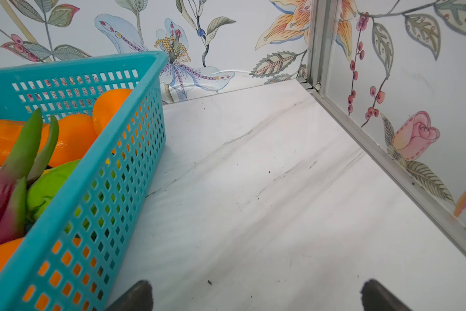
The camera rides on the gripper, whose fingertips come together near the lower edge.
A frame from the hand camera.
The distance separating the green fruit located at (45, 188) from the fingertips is 19.1 cm.
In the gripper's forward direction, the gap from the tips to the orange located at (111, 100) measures 19.6 cm.
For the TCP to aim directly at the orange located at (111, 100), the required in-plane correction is 16.2 cm left and 4.2 cm up.
